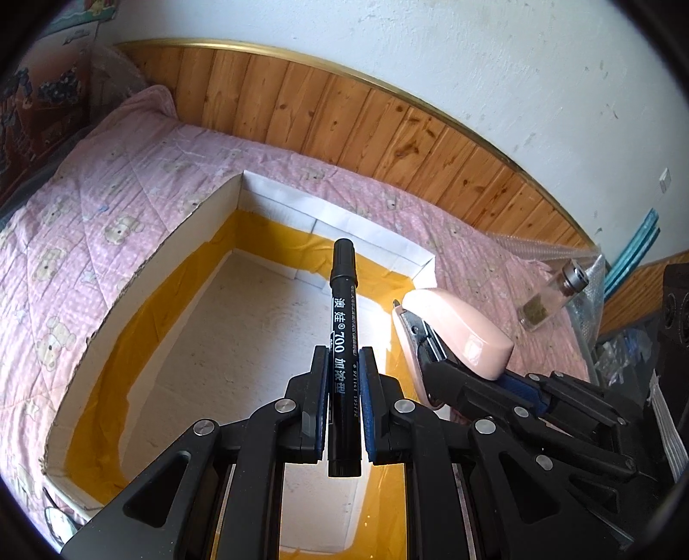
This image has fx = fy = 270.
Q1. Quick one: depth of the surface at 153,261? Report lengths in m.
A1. 0.143 metres

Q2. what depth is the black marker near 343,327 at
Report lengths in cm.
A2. 12.7 centimetres

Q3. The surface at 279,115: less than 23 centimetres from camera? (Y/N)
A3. N

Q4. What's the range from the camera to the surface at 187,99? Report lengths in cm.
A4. 44.1 centimetres

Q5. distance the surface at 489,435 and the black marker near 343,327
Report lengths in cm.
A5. 8.3 centimetres

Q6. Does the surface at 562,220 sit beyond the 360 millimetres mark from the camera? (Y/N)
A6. Y

